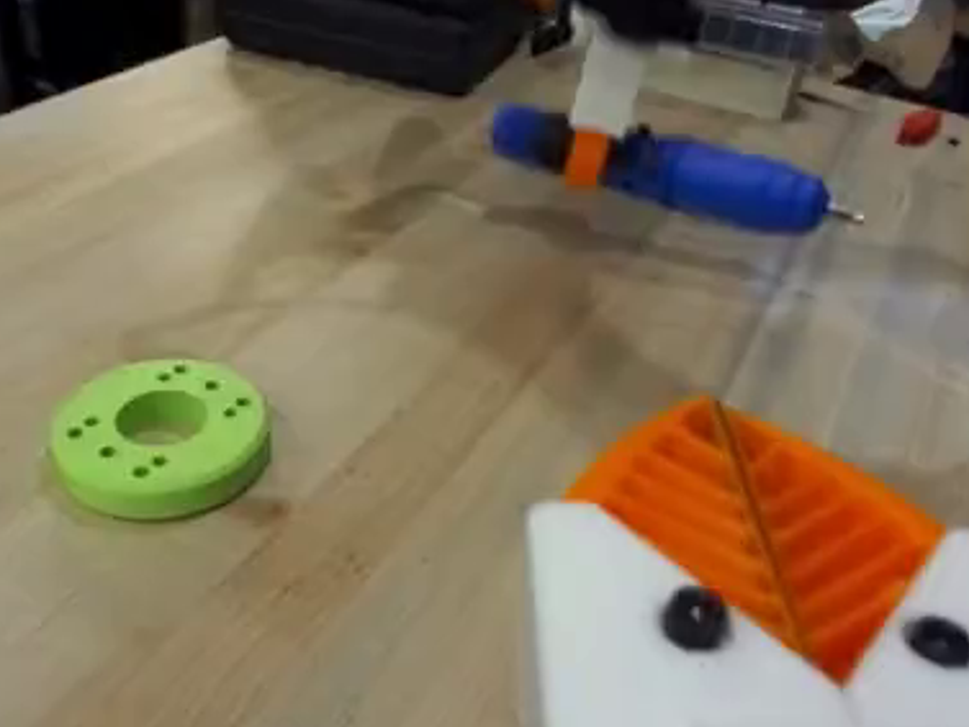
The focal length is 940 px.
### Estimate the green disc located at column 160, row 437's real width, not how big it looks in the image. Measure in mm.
88 millimetres

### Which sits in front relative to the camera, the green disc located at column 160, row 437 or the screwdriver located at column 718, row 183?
the green disc

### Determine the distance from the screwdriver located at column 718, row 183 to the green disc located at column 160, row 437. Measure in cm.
30.8 centimetres

